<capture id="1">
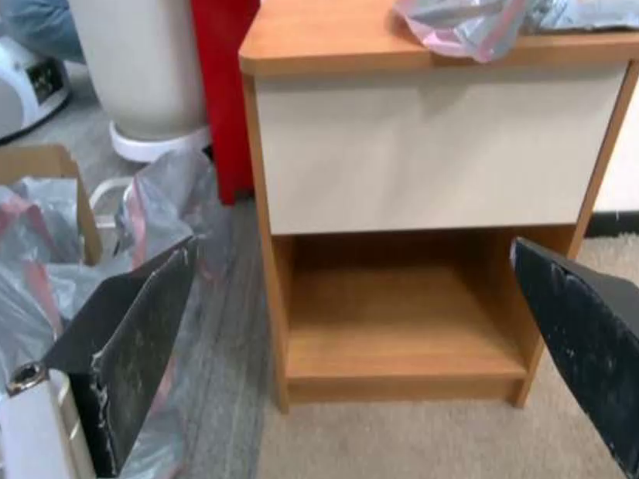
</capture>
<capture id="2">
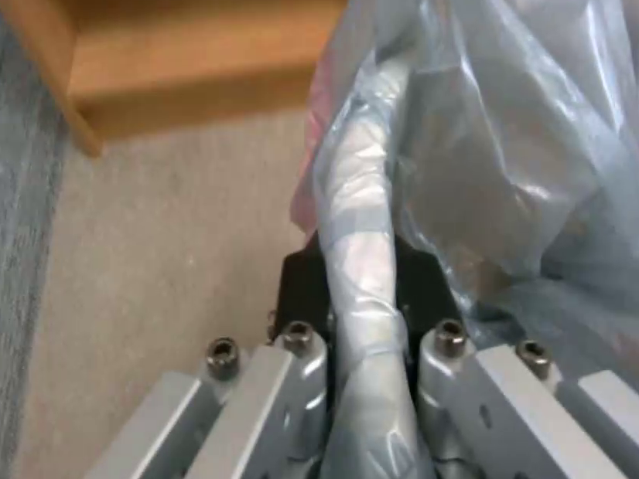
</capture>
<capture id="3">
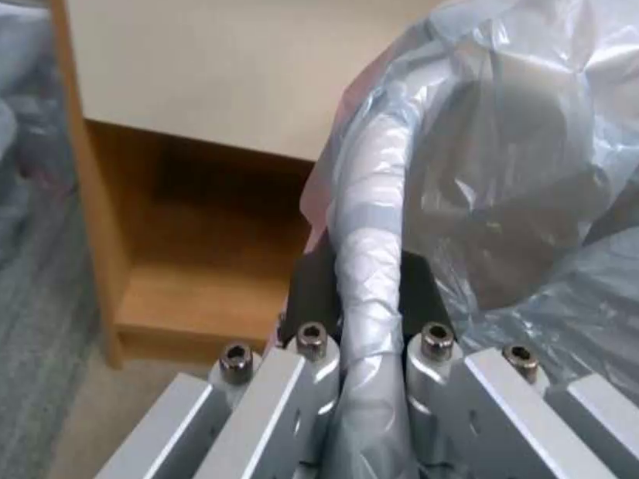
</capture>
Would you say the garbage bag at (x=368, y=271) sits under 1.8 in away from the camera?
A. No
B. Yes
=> A
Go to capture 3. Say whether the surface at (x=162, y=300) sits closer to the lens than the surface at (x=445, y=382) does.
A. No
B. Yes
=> A
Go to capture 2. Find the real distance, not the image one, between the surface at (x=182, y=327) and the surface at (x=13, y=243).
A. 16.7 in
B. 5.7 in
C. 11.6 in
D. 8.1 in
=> D
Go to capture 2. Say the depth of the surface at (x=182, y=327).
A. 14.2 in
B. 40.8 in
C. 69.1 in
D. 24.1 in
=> A
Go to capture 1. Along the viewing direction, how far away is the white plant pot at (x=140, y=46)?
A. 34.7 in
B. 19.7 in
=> A
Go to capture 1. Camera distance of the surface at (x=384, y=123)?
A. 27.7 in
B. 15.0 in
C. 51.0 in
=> B
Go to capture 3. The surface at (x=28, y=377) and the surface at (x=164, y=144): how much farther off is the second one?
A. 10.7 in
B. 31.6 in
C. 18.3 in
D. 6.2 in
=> D
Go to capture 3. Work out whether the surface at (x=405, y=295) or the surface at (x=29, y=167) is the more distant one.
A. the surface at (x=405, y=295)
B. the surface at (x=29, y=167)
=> B
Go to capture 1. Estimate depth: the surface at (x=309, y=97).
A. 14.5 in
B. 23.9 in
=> A
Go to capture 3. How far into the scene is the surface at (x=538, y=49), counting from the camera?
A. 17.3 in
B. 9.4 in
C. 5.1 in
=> C
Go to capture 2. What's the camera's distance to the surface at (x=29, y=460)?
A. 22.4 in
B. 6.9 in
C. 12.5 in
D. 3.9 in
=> C
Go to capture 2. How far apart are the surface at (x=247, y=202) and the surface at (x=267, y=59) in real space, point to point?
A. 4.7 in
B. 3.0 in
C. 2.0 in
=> A
